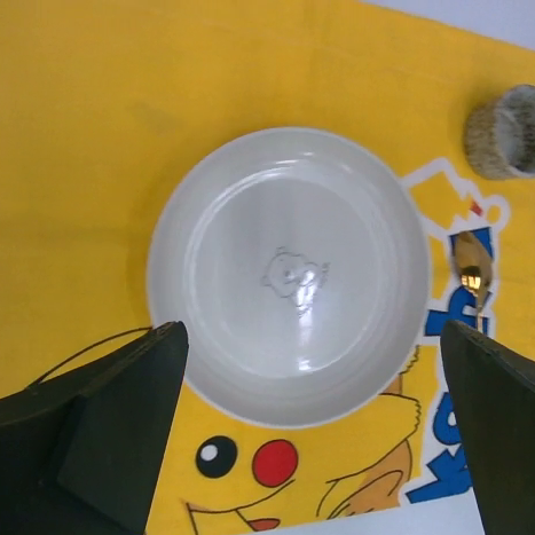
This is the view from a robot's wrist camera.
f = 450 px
<question>What's the sideways correction so the jaws line up with the gold spoon at 471,276? Roughly is fine. Spell it out.</question>
<answer>Thirteen centimetres to the right.</answer>
<question>How much farther forward along the tool axis is the gold spoon at 471,276 than the fingertips? Roughly is fine. Spell it out.</question>
<answer>Sixteen centimetres.</answer>
<question>Measure the gap from the fingertips to the plate at 291,269. Roughly is fine. Spell it out.</question>
<answer>Seventeen centimetres.</answer>
